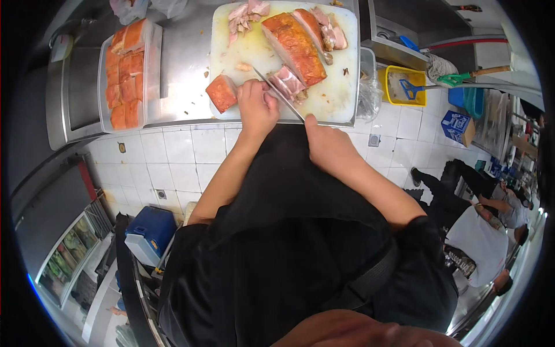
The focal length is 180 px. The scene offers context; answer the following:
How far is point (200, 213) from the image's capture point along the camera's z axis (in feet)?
1.104

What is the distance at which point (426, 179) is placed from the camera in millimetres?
1543

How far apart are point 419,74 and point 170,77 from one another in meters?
1.525

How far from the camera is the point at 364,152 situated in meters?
1.439

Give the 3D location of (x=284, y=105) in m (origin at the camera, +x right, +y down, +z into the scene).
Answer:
(0.009, -0.145, 0.397)

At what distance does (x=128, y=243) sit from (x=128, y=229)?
15.3 centimetres

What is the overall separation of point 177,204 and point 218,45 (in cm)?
169.1

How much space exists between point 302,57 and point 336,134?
7.62 inches

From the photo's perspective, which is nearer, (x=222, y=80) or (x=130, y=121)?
(x=222, y=80)

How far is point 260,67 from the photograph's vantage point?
0.401 metres

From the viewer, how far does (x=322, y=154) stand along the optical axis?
0.299 metres

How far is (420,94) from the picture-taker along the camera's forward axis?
918mm

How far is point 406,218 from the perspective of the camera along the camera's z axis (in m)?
0.252

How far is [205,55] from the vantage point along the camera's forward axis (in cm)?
38.9

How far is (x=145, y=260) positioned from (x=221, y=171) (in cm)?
151.3

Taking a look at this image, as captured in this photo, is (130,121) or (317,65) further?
(130,121)

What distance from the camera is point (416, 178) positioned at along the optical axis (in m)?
1.527

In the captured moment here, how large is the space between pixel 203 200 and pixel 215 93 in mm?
240

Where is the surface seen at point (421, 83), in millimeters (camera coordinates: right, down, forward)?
(1051, -625, 891)

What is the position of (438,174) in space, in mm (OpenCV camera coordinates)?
(1941, 82, 1528)
